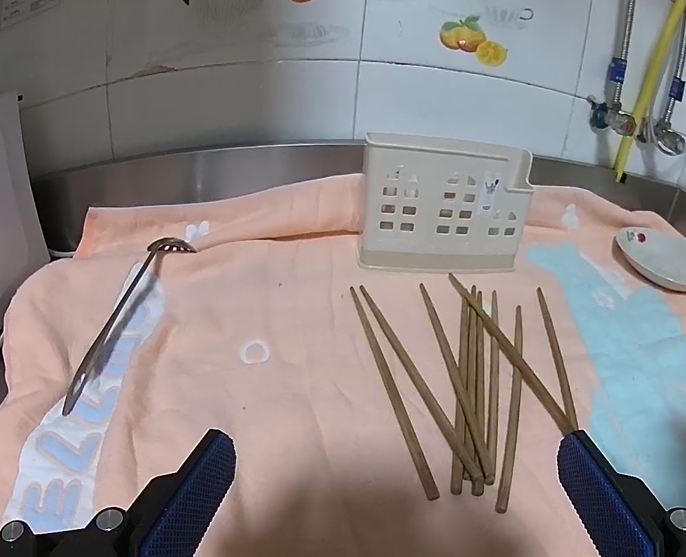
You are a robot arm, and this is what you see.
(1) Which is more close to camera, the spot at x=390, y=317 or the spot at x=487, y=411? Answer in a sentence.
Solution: The spot at x=487, y=411 is closer.
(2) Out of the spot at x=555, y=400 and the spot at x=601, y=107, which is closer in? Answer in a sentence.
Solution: That's the spot at x=555, y=400.
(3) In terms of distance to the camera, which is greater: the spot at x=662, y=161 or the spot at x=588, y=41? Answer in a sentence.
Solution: I think the spot at x=662, y=161.
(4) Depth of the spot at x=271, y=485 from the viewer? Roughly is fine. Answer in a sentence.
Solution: Its depth is about 0.22 m.
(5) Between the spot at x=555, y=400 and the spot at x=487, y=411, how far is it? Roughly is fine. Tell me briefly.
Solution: Around 0.06 m.
